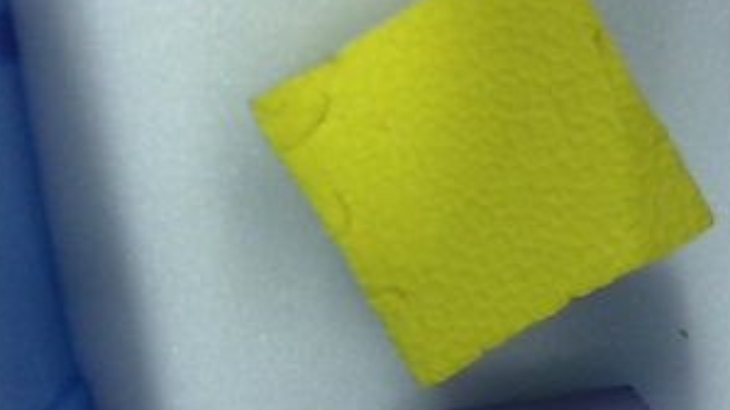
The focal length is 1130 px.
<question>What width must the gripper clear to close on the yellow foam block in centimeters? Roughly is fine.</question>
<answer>Roughly 6 centimetres</answer>
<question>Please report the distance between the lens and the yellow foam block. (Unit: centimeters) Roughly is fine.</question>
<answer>Roughly 19 centimetres</answer>
